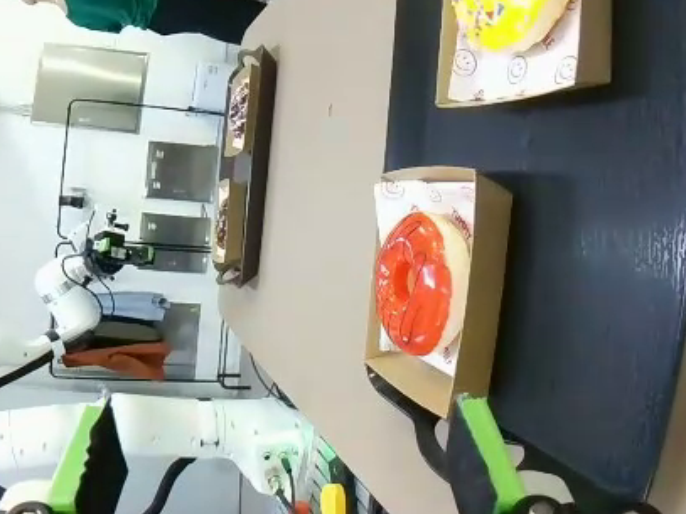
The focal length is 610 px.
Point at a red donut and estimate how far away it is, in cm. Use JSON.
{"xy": [423, 260], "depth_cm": 37.5}
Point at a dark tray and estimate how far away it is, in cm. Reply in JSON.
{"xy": [599, 164], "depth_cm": 27.1}
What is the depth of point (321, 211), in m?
0.672
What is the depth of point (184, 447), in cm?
104.8
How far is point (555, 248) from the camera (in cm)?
30.0
